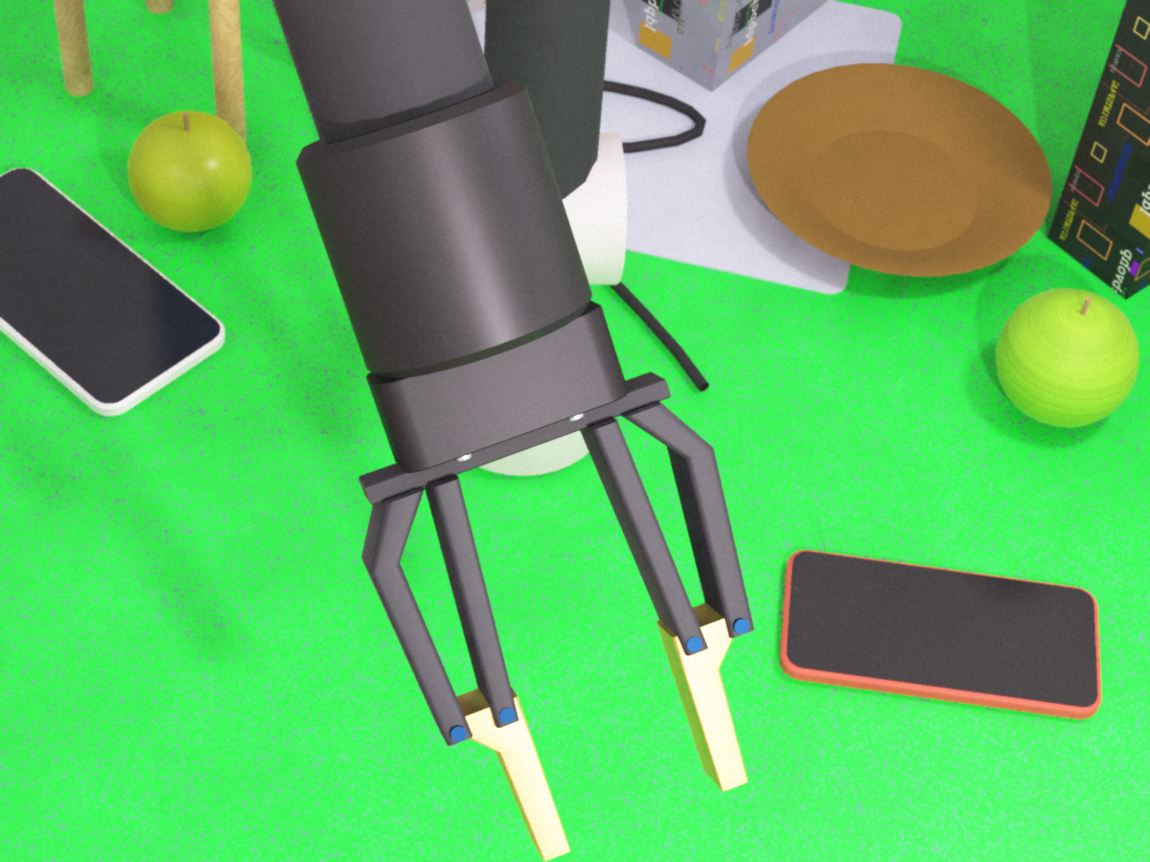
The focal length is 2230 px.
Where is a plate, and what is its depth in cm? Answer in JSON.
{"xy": [899, 170], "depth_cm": 118.8}
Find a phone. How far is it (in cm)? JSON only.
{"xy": [941, 634], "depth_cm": 99.2}
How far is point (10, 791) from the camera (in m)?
0.917
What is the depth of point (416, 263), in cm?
59.8
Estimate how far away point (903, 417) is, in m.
1.083
